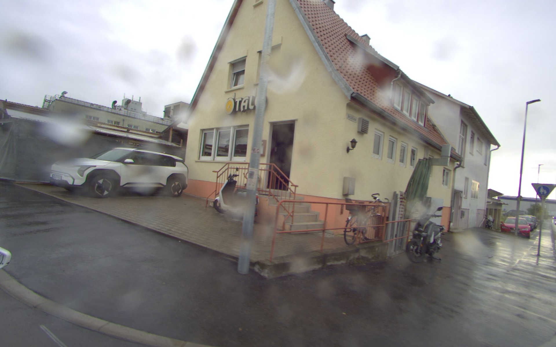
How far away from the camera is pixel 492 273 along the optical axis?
7.18m

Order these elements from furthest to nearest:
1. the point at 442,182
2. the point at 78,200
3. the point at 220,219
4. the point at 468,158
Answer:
the point at 468,158, the point at 442,182, the point at 78,200, the point at 220,219

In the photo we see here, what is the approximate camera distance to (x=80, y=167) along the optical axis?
8055mm

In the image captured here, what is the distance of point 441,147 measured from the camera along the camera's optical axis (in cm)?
1253

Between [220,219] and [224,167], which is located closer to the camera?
[220,219]

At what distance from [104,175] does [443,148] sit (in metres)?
13.1

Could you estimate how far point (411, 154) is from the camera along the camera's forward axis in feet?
36.0

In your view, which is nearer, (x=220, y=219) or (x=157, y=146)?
(x=220, y=219)

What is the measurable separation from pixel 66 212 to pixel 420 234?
9.47 meters

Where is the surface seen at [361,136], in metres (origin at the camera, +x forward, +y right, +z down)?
(8.15, 2.35, -1.24)

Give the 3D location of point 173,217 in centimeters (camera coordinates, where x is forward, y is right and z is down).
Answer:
(682, -253, 82)

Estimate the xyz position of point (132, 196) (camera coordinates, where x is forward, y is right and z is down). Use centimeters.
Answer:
(971, -498, 50)

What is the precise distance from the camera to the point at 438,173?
13772 millimetres

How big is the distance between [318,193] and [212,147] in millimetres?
7562

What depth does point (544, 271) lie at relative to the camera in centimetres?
836

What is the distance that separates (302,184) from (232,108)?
13.9 feet

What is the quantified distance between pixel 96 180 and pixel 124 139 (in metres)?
3.98

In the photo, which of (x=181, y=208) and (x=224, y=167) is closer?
(x=181, y=208)

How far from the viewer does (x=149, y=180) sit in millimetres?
9704

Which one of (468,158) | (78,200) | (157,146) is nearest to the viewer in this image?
(78,200)

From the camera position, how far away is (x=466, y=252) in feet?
32.2

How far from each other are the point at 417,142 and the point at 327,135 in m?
5.45

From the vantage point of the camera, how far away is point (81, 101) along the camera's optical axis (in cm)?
6883
